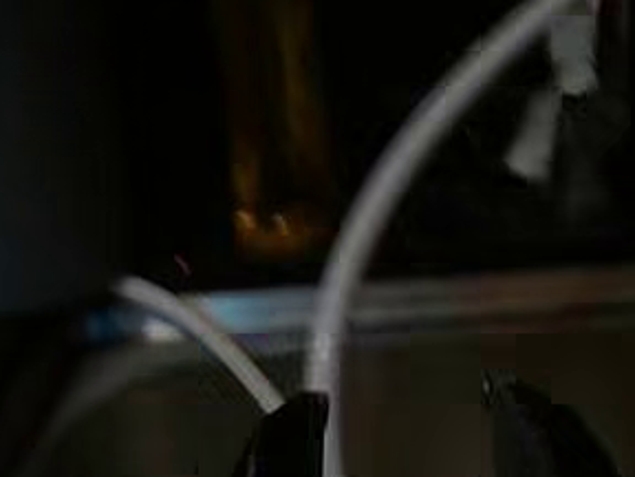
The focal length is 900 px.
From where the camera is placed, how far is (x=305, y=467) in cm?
8.6

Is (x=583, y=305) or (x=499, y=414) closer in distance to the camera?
(x=499, y=414)

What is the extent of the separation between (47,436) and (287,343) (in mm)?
119

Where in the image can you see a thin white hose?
(519, 34)

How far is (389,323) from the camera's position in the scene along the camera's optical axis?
1.419 ft

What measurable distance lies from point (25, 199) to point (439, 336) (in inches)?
7.89

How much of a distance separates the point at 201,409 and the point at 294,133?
142 millimetres

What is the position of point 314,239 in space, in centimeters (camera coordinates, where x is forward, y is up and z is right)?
(46.6, -0.1, -0.1)

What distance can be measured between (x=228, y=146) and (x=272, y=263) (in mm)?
63

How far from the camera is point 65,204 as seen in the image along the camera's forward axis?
1.332ft

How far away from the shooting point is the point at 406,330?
43.1cm

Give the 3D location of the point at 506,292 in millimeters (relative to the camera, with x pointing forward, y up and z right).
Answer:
(430, -26, 92)

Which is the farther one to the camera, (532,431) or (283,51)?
(283,51)

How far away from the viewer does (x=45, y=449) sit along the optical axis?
37.6cm

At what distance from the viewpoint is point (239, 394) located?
1.406 ft

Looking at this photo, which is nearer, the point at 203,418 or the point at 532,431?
the point at 532,431

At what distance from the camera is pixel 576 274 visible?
42.9 centimetres

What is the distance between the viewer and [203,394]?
426mm
